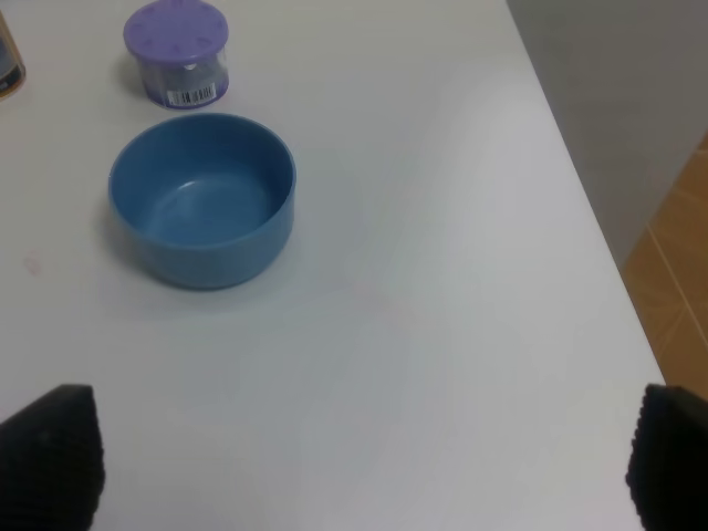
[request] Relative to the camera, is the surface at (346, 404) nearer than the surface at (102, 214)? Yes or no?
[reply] Yes.
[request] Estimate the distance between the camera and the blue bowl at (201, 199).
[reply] 47.5 centimetres.
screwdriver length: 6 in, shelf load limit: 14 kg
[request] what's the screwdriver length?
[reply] The screwdriver length is given as 6 in.
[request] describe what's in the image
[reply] A white tabletop holds an empty blue bowl, a small tub with a purple lid and part of another container at the left edge, with black gripper fingers at the lower corners and brown tiled floor on the right.
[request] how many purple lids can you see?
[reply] There is one purple lid.
